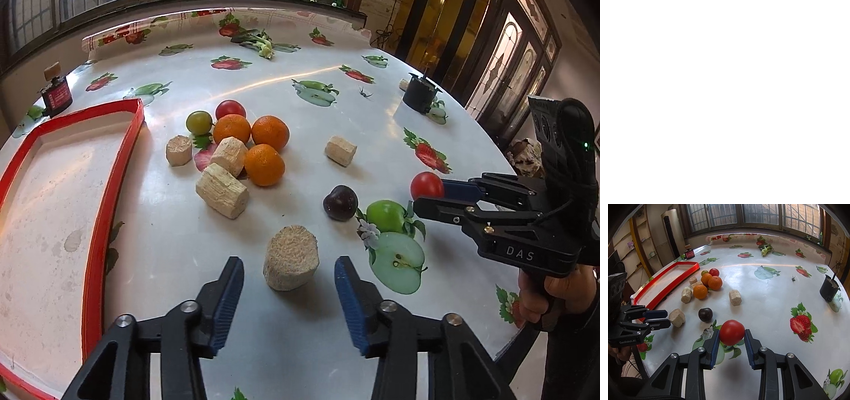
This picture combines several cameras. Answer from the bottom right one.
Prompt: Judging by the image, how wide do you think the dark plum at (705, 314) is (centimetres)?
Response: 2.8

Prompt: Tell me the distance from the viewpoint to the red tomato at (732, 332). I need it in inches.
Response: 4.0

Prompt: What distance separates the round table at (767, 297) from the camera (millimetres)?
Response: 202

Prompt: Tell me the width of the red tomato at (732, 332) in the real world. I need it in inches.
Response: 1.1

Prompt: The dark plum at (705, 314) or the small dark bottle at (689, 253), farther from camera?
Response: small dark bottle

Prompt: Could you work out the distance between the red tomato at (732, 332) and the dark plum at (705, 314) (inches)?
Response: 3.1

